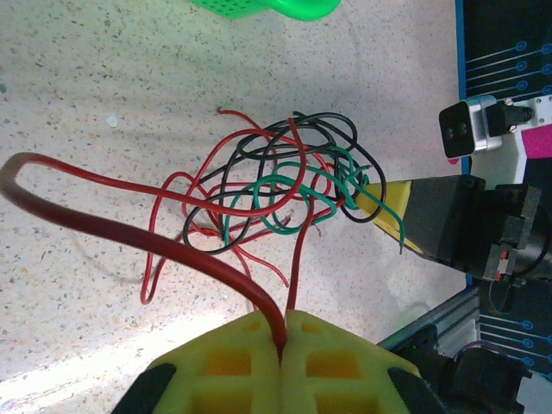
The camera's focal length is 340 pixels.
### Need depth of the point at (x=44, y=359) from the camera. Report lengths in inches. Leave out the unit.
8.5

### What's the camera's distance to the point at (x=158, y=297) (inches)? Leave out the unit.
10.5

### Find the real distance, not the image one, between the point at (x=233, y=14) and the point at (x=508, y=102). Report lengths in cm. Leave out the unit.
22.5

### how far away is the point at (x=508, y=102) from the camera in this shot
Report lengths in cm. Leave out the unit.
22.6

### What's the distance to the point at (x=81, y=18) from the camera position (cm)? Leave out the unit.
23.2

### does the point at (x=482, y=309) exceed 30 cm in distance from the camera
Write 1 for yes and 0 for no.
1

